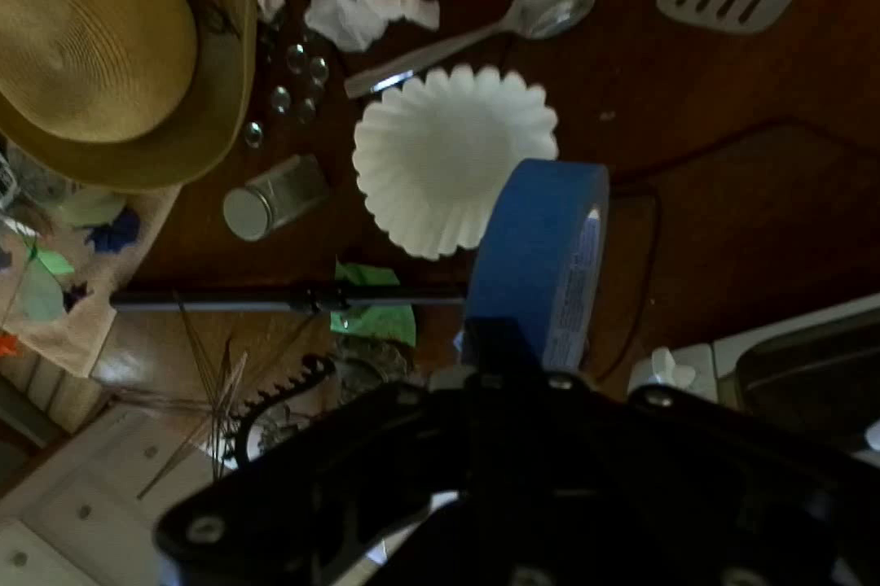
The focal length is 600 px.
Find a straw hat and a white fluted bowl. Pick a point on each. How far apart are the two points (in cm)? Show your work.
Straw hat: at (108, 80), depth ≈ 45.9 cm
White fluted bowl: at (452, 129), depth ≈ 48.8 cm
Gap in the image plane ≈ 26.9 cm
Depth gap = 48.8 - 45.9 = 2.9 cm
Straight-line distance = √(gap in the image plane² + depth gap²) = √(26.9² + 2.9²) = 27.1 cm
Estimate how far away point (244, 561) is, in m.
0.084
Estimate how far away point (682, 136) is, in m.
0.436
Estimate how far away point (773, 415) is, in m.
0.420
